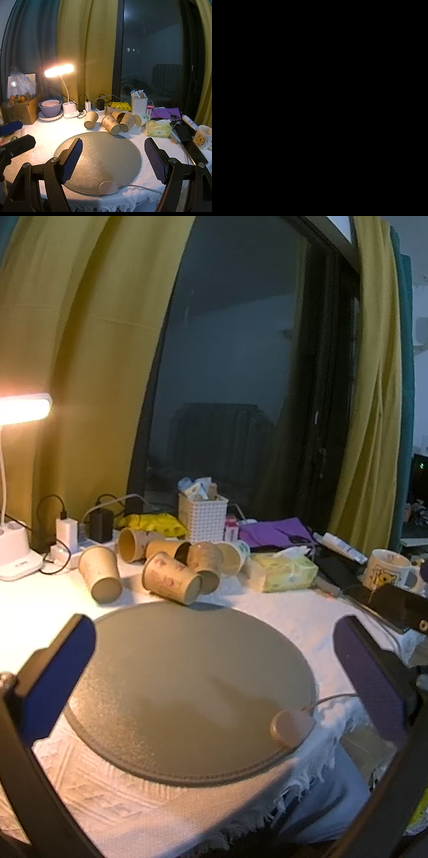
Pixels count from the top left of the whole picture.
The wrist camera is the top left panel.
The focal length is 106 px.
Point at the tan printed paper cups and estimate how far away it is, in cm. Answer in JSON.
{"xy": [111, 125], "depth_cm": 46.2}
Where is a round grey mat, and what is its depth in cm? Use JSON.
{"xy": [97, 160], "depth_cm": 32.8}
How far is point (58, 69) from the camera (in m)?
0.435
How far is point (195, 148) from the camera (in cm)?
33.3
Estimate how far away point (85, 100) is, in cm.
68.8
